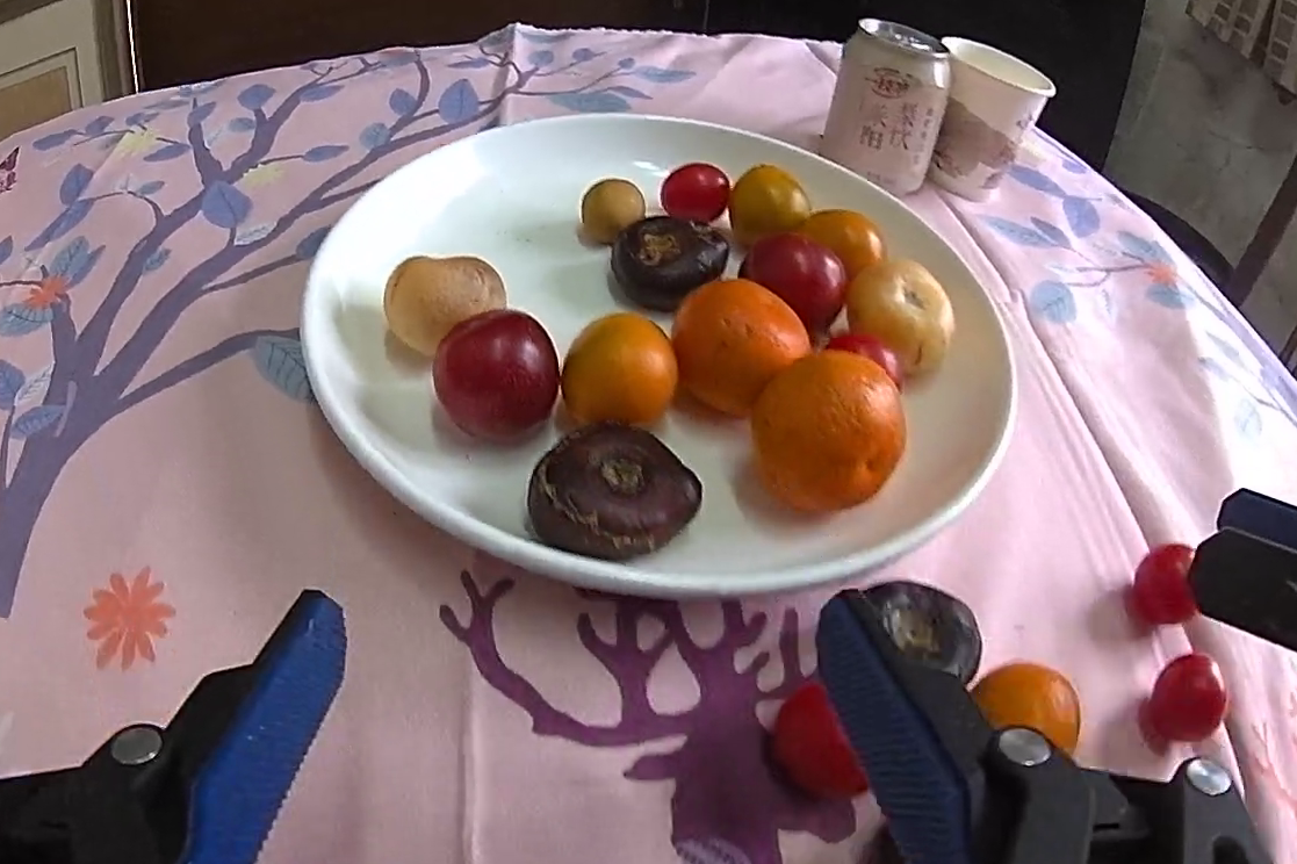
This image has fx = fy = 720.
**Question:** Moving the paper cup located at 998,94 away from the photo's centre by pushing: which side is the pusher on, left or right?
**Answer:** Left.

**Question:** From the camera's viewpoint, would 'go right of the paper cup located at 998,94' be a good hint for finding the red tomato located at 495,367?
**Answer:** No.

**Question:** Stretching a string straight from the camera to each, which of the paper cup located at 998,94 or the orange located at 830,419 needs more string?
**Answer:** The paper cup.

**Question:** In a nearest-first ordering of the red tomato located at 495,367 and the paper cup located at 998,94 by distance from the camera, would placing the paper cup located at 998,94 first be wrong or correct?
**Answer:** Wrong.

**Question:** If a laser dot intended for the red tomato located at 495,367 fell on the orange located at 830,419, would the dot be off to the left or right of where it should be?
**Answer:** Right.

